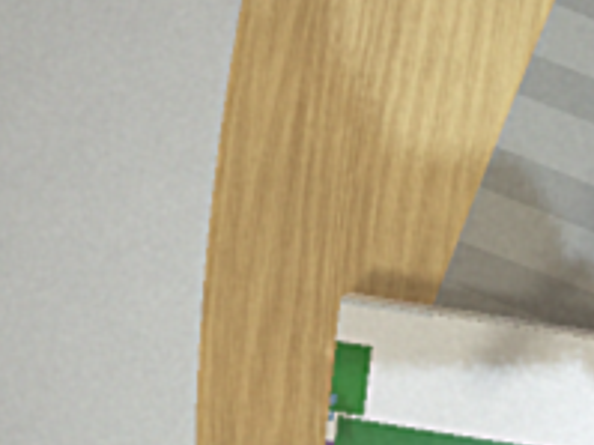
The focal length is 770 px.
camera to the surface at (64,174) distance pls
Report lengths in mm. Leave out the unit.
1311
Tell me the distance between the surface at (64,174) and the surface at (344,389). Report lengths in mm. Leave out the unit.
1182
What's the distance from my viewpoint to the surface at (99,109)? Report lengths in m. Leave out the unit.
1.288
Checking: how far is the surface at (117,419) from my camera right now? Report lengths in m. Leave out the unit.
1.303
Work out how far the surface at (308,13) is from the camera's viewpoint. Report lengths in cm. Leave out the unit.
22.6
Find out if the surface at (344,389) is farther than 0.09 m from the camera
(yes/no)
yes
